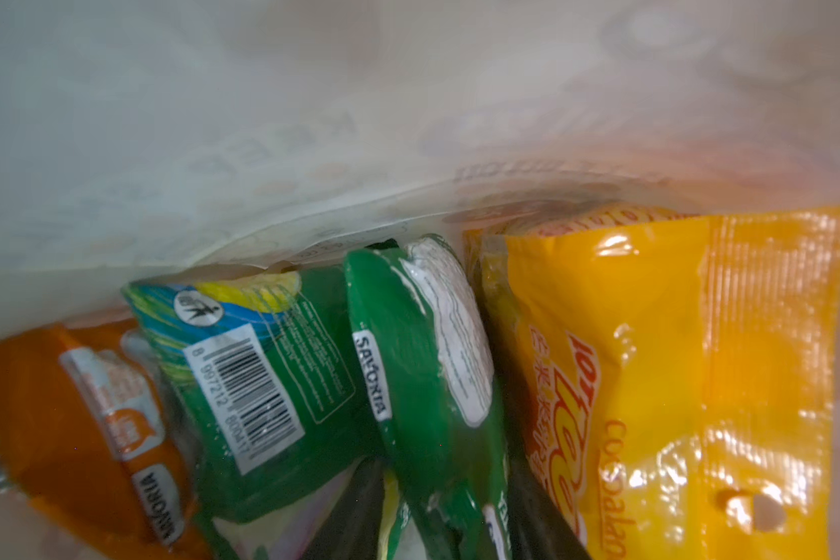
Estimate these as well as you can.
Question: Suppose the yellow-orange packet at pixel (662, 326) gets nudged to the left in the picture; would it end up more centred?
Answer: yes

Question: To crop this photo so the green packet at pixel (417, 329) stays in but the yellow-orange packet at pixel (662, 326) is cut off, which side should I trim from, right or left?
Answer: right

